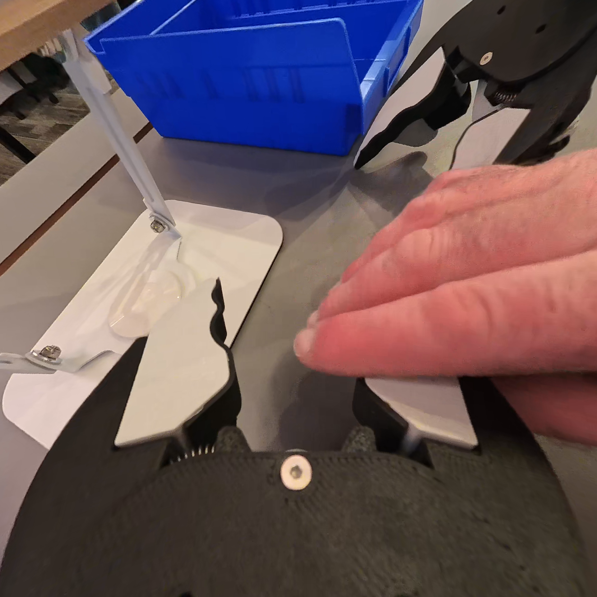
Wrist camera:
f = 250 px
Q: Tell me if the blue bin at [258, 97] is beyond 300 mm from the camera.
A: no
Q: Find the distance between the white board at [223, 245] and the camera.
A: about 226 mm
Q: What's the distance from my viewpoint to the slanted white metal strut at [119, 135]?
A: about 147 mm
